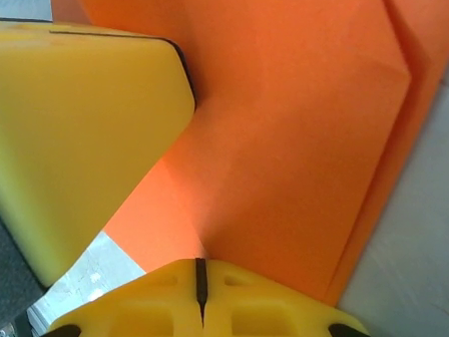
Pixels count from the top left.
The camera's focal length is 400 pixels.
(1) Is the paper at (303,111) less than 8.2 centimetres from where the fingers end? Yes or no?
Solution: Yes
